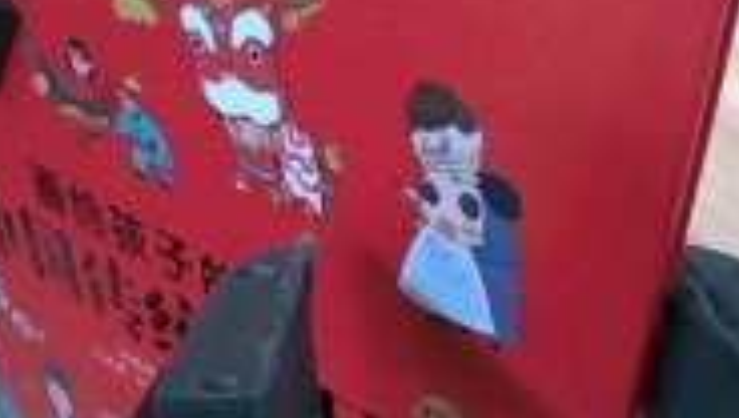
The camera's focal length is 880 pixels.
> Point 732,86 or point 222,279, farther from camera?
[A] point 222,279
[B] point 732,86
B
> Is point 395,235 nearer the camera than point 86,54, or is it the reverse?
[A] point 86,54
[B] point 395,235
B
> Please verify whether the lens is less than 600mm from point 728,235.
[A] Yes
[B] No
A
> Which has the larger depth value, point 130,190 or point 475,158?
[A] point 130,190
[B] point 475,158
A
